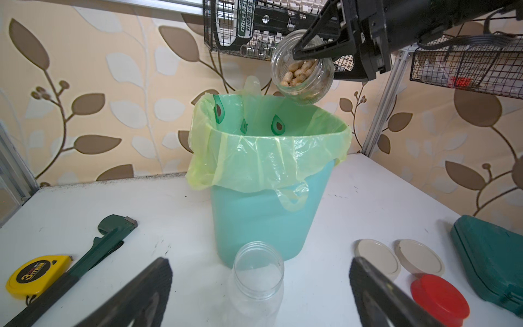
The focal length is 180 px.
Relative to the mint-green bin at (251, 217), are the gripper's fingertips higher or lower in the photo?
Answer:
The gripper's fingertips are lower in the photo.
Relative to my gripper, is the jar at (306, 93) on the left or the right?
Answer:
The jar at (306, 93)? right.
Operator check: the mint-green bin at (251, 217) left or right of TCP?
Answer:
Easy: left.
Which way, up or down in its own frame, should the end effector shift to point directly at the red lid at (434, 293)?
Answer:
Shift down.
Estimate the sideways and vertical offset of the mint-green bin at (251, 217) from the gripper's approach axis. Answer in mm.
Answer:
Go 13 mm left and 95 mm down.
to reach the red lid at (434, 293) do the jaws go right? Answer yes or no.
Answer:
Yes
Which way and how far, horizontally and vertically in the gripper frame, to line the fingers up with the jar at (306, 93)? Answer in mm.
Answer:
It's 73 mm right and 50 mm up.
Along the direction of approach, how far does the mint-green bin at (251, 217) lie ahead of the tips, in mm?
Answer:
138 mm in the pointing direction.
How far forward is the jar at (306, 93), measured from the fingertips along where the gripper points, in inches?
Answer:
The jar at (306, 93): 9.7 in.
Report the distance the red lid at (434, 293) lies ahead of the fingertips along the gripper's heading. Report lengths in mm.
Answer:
Roughly 117 mm ahead of the tips.
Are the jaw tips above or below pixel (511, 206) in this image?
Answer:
In the image, the jaw tips are below pixel (511, 206).
